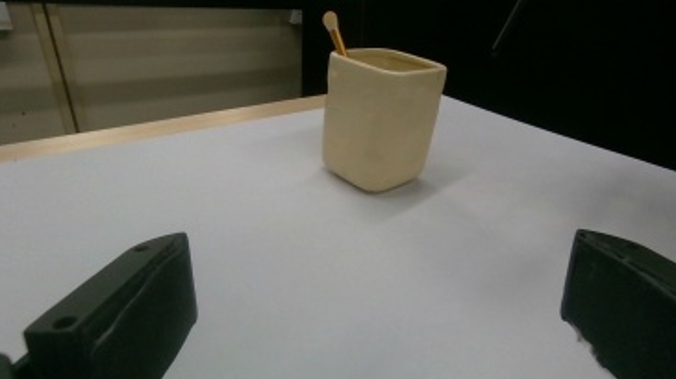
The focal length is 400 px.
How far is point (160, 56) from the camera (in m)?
1.403
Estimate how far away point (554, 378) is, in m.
0.217
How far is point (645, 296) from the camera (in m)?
0.068
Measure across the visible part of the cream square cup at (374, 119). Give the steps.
True size ~ 9.8 cm
Endpoints: (325, 108), (432, 132)
Size in the image = sqrt((432 - 325)**2 + (132 - 108)**2) = 110 px
